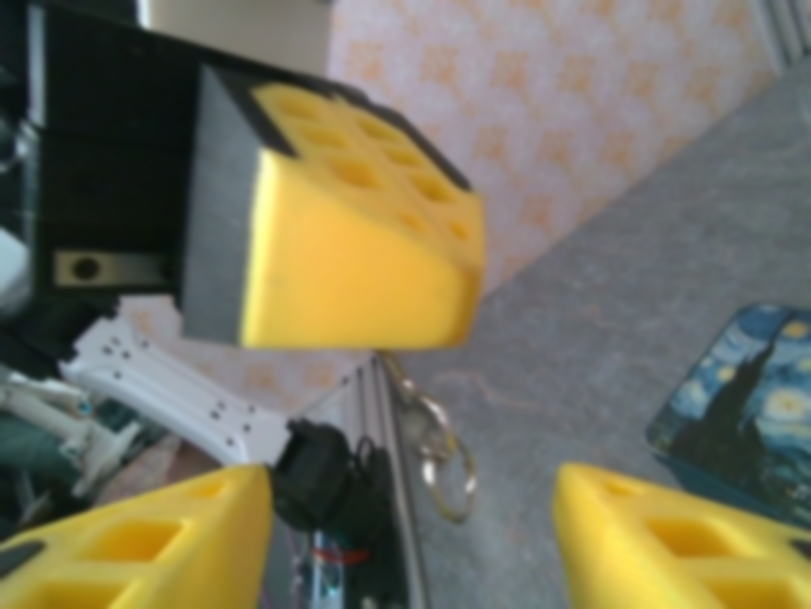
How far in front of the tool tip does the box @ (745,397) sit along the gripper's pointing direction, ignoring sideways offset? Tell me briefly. Estimated 16.8 cm.
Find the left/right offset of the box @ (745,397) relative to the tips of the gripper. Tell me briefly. Probably 19.9 cm right.
